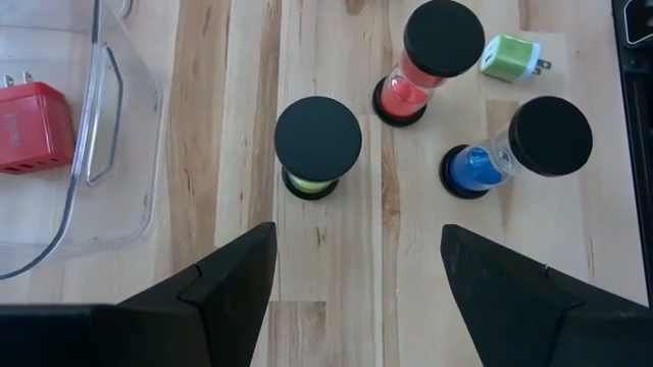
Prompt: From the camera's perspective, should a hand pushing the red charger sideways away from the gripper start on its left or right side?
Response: Right

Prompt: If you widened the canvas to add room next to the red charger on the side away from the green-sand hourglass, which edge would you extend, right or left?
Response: Left

